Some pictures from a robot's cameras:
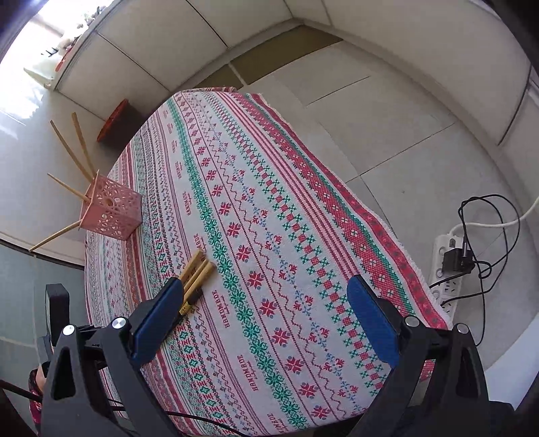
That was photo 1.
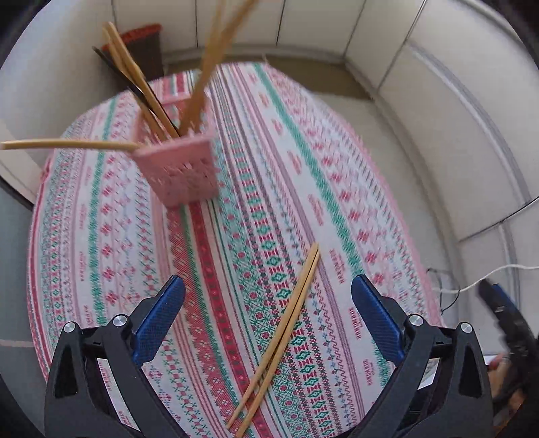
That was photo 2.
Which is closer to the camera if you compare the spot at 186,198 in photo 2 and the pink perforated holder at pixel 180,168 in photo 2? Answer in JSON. {"estimate": "pink perforated holder at pixel 180,168 in photo 2"}
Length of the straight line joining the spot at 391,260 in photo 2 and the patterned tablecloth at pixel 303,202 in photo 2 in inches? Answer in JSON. {"estimate_in": 5.4}
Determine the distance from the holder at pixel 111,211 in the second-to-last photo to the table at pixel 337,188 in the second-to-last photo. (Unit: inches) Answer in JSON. {"estimate_in": 12.4}
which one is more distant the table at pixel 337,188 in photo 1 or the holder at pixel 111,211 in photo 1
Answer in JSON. {"estimate": "holder"}
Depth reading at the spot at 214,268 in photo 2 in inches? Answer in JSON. {"estimate_in": 8.1}
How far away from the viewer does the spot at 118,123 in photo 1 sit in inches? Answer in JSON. {"estimate_in": 27.8}
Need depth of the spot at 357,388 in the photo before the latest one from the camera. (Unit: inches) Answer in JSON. {"estimate_in": 4.5}
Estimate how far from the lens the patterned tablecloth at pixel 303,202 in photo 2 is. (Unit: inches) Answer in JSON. {"estimate_in": 9.7}
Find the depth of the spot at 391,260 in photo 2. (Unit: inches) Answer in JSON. {"estimate_in": 9.1}
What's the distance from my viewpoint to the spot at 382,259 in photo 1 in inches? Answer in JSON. {"estimate_in": 5.8}
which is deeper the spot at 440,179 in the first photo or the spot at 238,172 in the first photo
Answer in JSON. {"estimate": "spot at 440,179 in the first photo"}
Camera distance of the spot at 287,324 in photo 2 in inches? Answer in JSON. {"estimate_in": 7.5}
